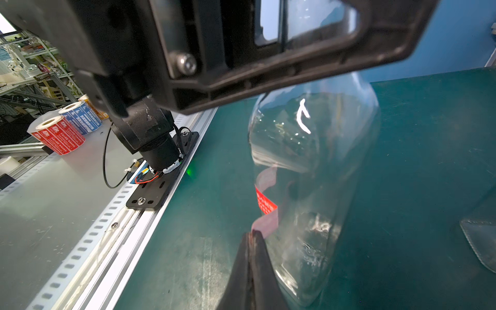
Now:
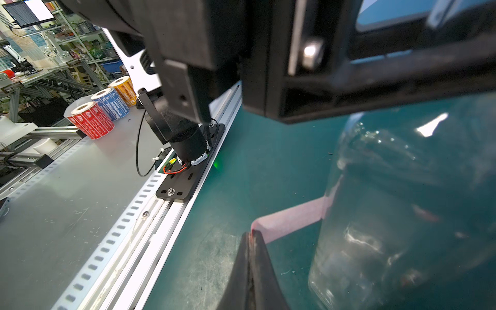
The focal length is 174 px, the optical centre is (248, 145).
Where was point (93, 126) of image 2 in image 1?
[60, 141]
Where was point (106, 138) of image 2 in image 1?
[75, 152]
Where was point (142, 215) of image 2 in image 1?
[111, 226]
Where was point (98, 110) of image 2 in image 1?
[66, 124]
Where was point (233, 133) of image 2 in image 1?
[206, 140]
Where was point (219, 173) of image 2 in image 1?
[191, 180]
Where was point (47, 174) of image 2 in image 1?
[6, 195]
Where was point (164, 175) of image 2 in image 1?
[136, 185]
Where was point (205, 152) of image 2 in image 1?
[178, 160]
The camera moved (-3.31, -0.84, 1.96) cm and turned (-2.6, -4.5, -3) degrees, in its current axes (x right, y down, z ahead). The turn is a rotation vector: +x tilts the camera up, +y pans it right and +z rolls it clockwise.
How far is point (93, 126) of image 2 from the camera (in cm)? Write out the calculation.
Match in image 1: (60, 141)
Lens distortion: small
Without the rotation = (60, 141) rotated by (2.6, 4.5, 3) degrees = (87, 125)
Disparity in x = 87 − 93 = -6 px, too small to triangulate
Depth by eye ≈ 53.1 cm
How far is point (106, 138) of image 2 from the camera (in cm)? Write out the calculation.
Match in image 1: (75, 152)
Lens distortion: small
Without the rotation = (75, 152) rotated by (2.6, 4.5, 3) degrees = (100, 136)
Disparity in x = 100 − 106 = -6 px, too small to triangulate
Depth by eye ≈ 54.4 cm
